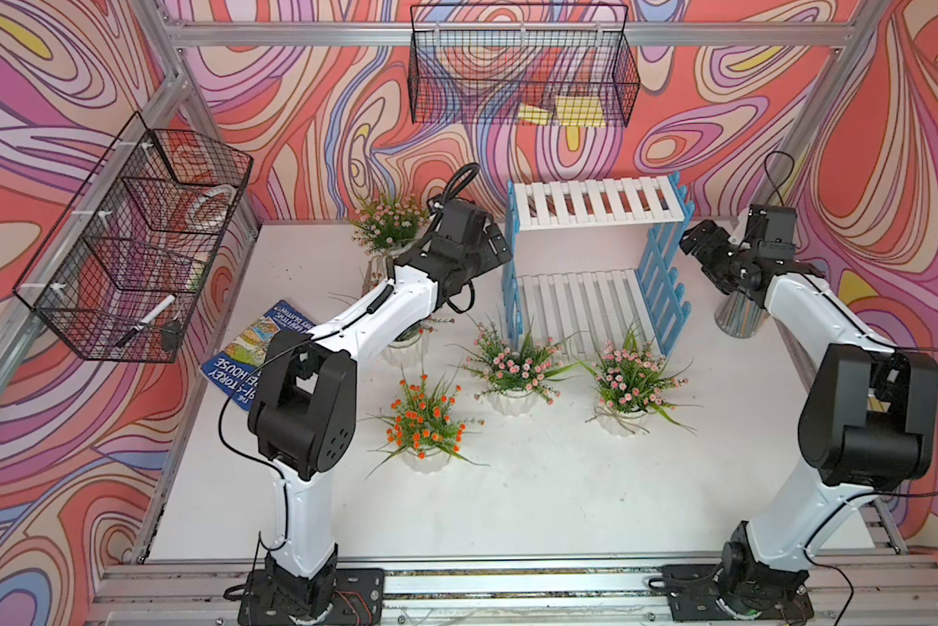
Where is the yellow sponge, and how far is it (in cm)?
(568, 114), 85.0 cm
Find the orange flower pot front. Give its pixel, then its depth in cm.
(419, 431), 75.2 cm
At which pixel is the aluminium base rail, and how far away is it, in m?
(928, 624), 0.730 m
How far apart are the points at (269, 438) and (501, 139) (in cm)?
77.9
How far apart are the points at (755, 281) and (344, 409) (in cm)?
55.3
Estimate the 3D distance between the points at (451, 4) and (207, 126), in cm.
53.3
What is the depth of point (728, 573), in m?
0.679
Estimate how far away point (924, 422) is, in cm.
48.9
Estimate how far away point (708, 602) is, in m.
0.737
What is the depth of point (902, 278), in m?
0.827
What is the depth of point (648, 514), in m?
0.827
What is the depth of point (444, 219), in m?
0.729
